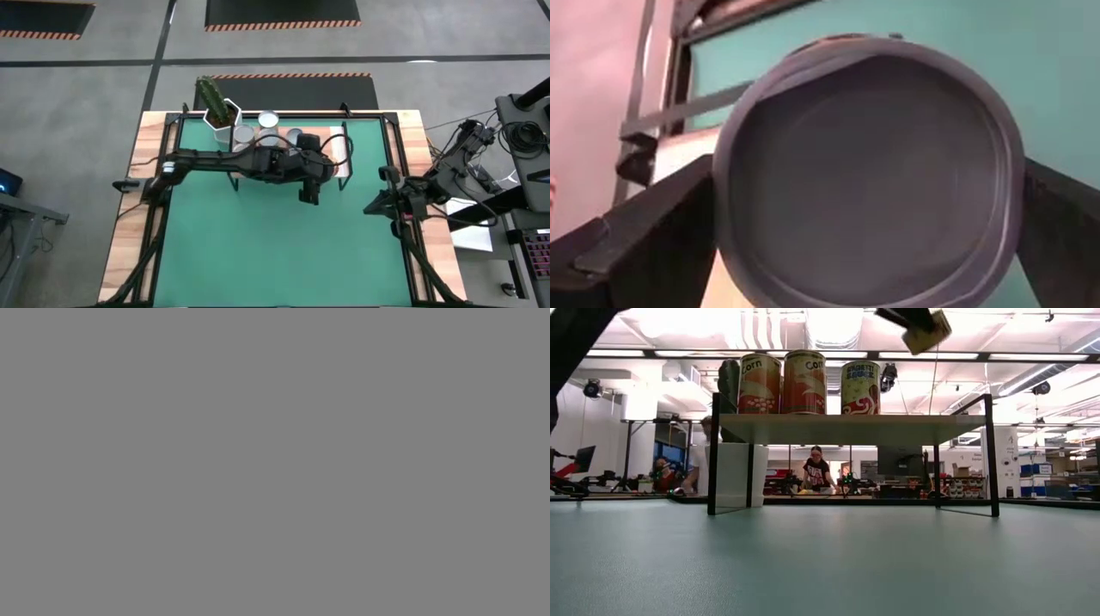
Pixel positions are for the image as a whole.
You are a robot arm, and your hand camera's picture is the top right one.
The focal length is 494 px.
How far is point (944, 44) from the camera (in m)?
0.433
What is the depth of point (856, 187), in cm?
10.0
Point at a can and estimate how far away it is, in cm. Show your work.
Position in the image: (865, 207)
Edge pixels: (716, 191), (1023, 191)
Apparent span = 1023 - 716 = 307 px
Physical span ≈ 6.0 cm
Distance from the camera = focal length * physical span / apparent span = 494 * 6.0 / 307 = 9.7 cm
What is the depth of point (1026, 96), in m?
0.381
